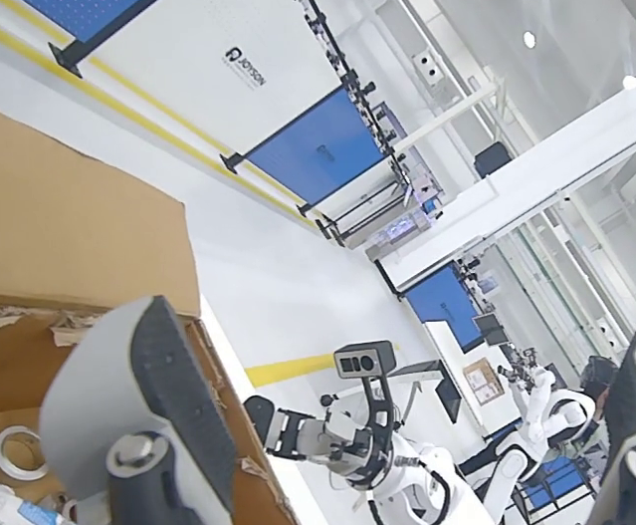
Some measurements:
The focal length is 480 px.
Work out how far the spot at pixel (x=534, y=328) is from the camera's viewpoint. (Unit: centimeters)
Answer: About 789.5 cm.
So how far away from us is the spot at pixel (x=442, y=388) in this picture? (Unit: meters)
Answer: About 2.502 m.
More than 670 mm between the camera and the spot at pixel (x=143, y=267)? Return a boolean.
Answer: False
